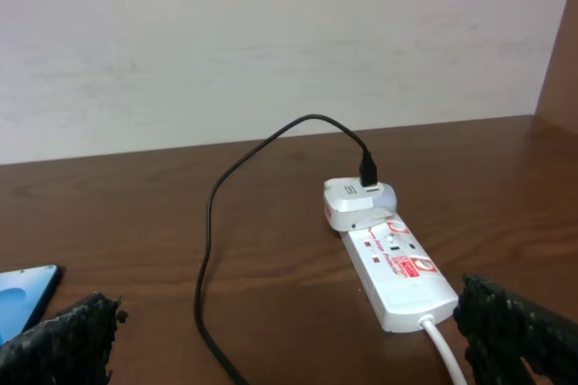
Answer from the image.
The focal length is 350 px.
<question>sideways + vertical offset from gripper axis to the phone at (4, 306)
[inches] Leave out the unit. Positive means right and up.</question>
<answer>(-9.5, -5.9)</answer>
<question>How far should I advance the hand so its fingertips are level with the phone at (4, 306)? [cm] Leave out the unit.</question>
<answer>16.3</answer>
